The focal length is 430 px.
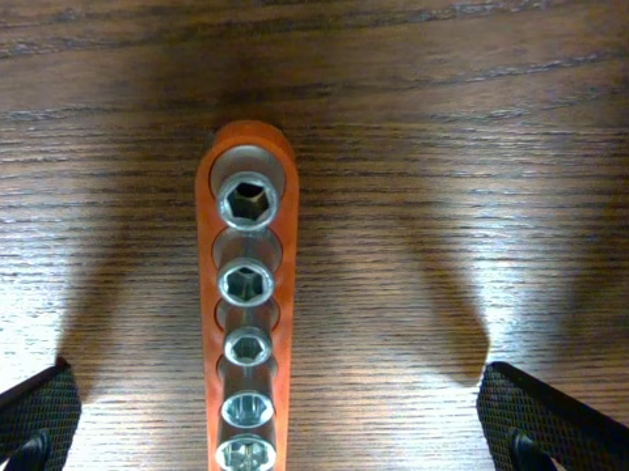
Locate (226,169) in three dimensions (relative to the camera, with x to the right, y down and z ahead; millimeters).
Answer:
(-13, -10, 61)

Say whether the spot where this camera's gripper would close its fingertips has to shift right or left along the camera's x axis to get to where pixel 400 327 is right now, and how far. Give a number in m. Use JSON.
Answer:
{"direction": "right", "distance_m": 0.027}

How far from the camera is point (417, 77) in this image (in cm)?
7.2

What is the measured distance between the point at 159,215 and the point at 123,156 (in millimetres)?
12

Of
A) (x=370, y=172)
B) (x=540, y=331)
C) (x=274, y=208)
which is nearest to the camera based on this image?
(x=274, y=208)

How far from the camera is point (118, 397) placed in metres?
0.095

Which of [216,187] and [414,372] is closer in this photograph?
[216,187]

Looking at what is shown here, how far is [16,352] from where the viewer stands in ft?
0.287

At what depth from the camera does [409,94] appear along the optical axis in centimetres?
7.3

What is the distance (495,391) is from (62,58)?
0.340 ft

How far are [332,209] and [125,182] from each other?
0.038 metres

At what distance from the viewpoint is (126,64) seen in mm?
66

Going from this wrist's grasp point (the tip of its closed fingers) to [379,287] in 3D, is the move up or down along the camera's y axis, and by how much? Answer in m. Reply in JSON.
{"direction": "up", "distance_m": 0.023}

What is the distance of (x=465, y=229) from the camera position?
8.5cm

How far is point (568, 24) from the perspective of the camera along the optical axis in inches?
2.78

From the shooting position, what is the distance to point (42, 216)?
75 millimetres

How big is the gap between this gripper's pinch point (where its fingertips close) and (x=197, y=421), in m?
0.024

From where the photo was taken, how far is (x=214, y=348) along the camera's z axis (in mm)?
78

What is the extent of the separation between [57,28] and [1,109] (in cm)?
1.7

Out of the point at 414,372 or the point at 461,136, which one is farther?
the point at 414,372

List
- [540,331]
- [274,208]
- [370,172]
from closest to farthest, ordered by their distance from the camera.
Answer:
1. [274,208]
2. [370,172]
3. [540,331]

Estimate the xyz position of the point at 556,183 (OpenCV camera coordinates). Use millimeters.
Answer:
(45, -10, 83)

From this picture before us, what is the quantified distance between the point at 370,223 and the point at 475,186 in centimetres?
2.0

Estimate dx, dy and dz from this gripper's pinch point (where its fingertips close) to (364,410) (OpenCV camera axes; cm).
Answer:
(2.0, 0.8, 0.9)

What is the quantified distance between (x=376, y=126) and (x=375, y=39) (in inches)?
0.54

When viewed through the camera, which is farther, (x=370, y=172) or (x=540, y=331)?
(x=540, y=331)

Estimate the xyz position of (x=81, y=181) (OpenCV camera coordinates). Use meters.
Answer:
(-0.042, -0.010, 0.073)
